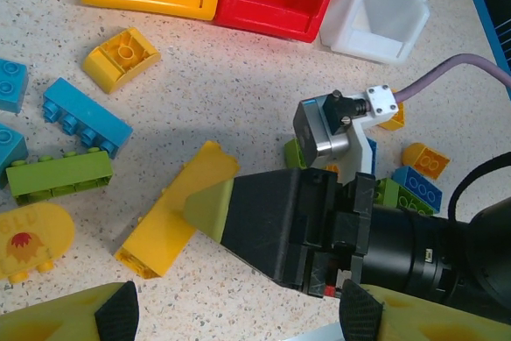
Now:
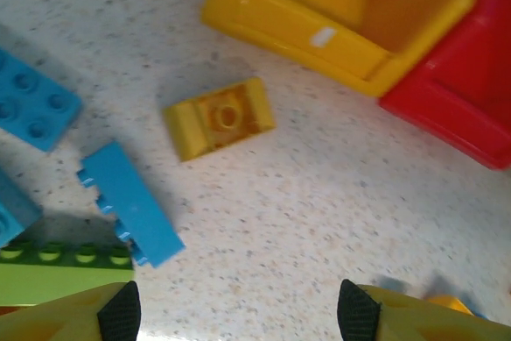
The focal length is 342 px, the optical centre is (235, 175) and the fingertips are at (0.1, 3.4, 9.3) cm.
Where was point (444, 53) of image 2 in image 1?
out of view
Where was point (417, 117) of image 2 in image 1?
[242, 21]
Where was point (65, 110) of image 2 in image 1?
[18, 72]
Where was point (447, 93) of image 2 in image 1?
out of view
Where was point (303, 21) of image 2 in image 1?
out of view
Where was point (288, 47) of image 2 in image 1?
[143, 0]
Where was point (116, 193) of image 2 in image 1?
[74, 107]
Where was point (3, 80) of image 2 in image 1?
out of view
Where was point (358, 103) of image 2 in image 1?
[209, 33]
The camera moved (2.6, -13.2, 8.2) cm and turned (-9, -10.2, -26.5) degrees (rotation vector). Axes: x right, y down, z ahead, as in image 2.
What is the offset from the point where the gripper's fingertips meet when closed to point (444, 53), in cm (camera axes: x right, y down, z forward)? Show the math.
Same point in image 1: out of view, so can't triangulate
Depth ≈ 18.4 cm
Right of the camera ≈ 11.4 cm
Down from the camera ≈ -6.6 cm
From the fingertips = (right, down, depth) − fingertips = (11.4, -6.6, 18.4) − (0.1, 3.4, 9.3) = (11.3, -10.0, 9.1) cm
Between the fingers? no
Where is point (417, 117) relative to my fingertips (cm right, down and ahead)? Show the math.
Same point in image 1: (242, 21)
Lens distortion: small
Without the rotation = (242, 21) rotated by (9, 10.2, 26.5) degrees = (396, -18)
Parallax in y = -18 − 117 = -135 px
Pixels from centre = -18 − 175 = -193 px
Depth = (focal length × move down − pixels from centre × move ahead) ÷ parallax = (342 × (-13.2) − (-193) × 8.2) ÷ (-135) = (-4514.4 − (-1582.6)) ÷ (-135) = -2931.8 ÷ (-135) = 21.7 cm
Right of the camera ≈ 11.7 cm
Down from the camera ≈ -3.8 cm
From the fingertips = (right, down, depth) − fingertips = (11.7, -3.8, 21.7) − (0.1, 3.4, 9.3) = (11.6, -7.2, 12.4) cm
Between the fingers? no
